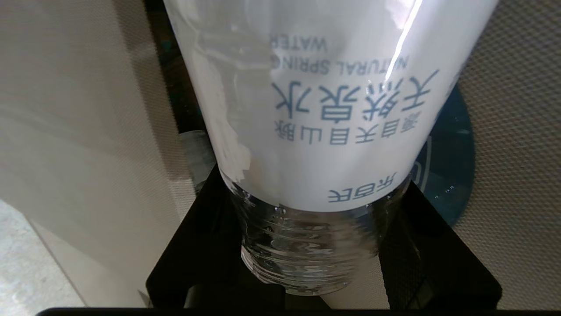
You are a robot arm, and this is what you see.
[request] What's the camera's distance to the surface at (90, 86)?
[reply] approx. 167 millimeters
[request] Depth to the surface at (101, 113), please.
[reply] approx. 176 millimeters
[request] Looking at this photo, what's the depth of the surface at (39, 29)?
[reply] approx. 164 millimeters
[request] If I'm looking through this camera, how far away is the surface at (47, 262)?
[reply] approx. 632 millimeters
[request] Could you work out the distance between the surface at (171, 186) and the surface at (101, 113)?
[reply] approx. 62 millimeters
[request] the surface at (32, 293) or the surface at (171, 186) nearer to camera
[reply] the surface at (171, 186)
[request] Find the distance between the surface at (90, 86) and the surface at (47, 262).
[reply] approx. 669 millimeters
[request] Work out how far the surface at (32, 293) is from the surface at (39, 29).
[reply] approx. 701 millimeters
